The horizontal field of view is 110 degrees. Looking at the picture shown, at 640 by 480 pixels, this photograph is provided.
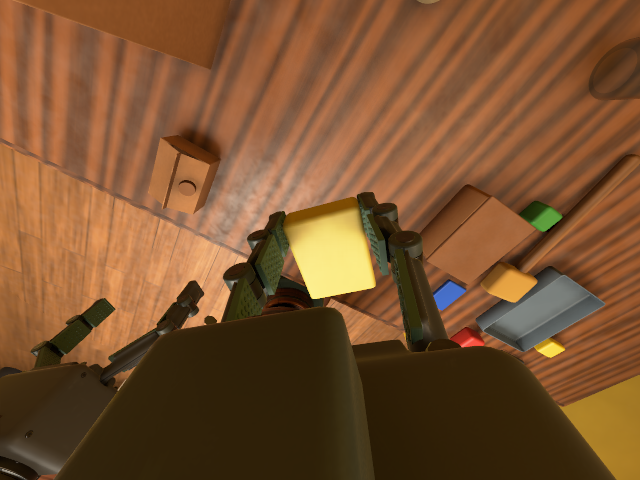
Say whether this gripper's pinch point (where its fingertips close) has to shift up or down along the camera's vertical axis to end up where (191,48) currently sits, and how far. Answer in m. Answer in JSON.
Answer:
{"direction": "up", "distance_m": 0.285}

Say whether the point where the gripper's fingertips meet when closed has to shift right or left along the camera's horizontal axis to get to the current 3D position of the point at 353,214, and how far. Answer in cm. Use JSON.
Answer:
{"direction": "right", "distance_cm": 2.2}

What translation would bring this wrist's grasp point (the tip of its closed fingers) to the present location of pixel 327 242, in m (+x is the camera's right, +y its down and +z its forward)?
(0.003, 0.012, 0.002)

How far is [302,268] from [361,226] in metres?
0.060

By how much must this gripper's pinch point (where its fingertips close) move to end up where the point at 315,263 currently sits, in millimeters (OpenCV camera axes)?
(-6, 29, 13)

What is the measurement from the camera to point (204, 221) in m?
0.586

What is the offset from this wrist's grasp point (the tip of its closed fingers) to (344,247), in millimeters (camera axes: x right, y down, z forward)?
(17, 16, 4)

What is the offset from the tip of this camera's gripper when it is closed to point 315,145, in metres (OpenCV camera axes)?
(-0.012, -0.194, 0.318)

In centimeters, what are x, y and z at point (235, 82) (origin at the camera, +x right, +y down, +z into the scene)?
(-16.3, -30.3, 43.7)

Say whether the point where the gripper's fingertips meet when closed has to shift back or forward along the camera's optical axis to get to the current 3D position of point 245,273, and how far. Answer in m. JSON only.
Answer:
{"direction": "back", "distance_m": 0.053}

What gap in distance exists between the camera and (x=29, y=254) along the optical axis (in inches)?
61.79

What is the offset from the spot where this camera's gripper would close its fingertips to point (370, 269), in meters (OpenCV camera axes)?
(0.039, 0.034, 0.015)

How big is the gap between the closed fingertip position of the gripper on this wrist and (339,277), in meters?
0.048

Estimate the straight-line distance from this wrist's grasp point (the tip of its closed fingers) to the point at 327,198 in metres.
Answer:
0.387

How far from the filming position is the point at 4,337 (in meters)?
2.031

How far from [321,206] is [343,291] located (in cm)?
7.7

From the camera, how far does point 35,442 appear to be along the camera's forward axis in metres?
0.165

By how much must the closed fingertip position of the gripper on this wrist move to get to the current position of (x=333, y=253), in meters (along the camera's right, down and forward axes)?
(0.008, 0.021, 0.007)

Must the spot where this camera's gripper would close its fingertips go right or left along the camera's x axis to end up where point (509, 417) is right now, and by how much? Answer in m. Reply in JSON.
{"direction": "right", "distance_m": 0.026}

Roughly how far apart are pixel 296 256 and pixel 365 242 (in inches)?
2.18
